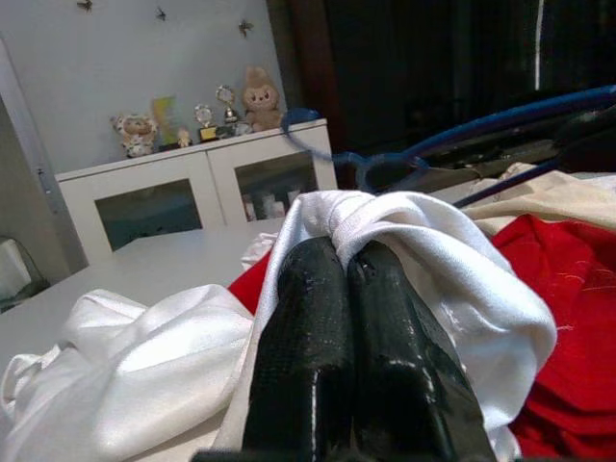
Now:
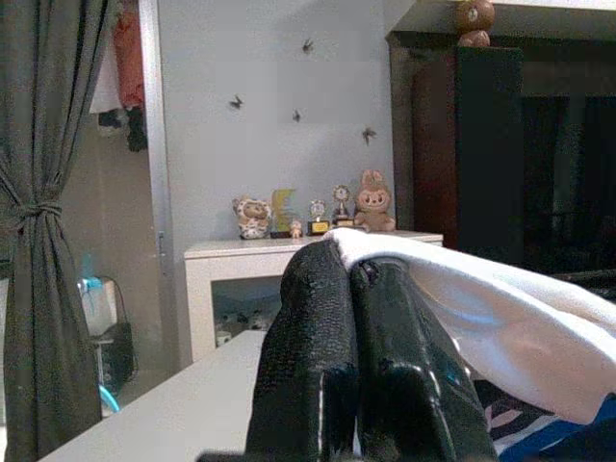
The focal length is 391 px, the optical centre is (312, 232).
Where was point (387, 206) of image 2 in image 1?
[276, 101]
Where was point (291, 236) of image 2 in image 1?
[179, 146]
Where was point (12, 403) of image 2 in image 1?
out of view
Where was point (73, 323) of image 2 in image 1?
out of view
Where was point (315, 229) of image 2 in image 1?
[204, 136]
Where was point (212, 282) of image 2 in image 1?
[96, 201]
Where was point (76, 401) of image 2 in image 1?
out of view
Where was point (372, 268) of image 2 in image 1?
on the gripper
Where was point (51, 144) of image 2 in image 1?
out of view
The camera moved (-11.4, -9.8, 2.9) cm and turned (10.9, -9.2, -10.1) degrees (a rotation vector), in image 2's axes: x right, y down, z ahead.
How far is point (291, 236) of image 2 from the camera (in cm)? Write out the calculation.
Match in image 1: (179, 146)
Lens distortion: small
Without the rotation = (179, 146) rotated by (-10.9, 9.2, 10.1) degrees = (258, 208)
Disparity in x = 258 - 291 = -33 px
Pixels from centre = 258 - 312 = -54 px
Depth = (focal length · move right - pixels from centre · move ahead) / disparity = (391 · (-11.4) - (-54) · 2.9) / (-33) = (-4457.4 - (-156.6)) / (-33) = -4300.8 / (-33) = 130.3 cm
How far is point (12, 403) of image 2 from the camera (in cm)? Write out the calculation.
Match in image 1: out of view, so can't triangulate
Depth ≈ 108.6 cm
